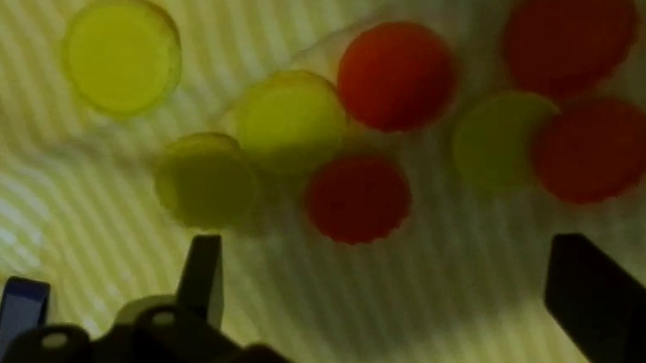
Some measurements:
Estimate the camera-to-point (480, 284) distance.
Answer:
200 mm.
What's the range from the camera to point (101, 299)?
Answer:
Estimated at 206 mm.
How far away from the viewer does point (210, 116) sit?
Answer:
The camera is 172 mm from point (210, 116).
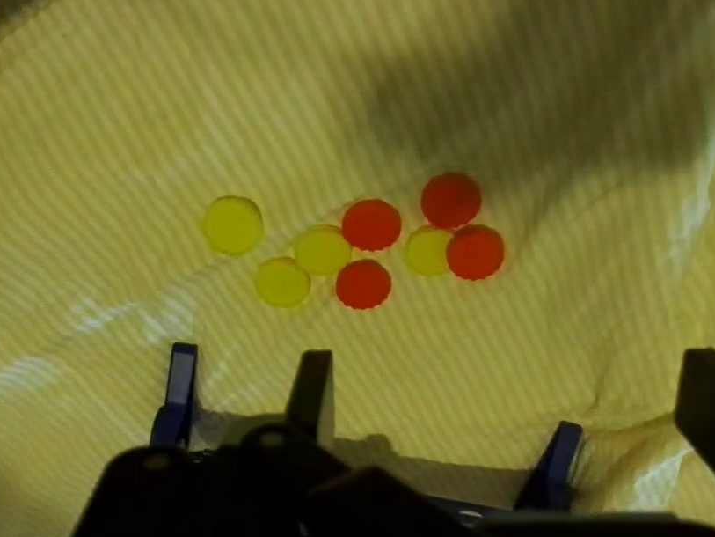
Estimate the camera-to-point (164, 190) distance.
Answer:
349 mm.
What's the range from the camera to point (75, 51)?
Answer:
Estimated at 319 mm.
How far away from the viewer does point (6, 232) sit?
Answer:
The camera is 368 mm from point (6, 232).
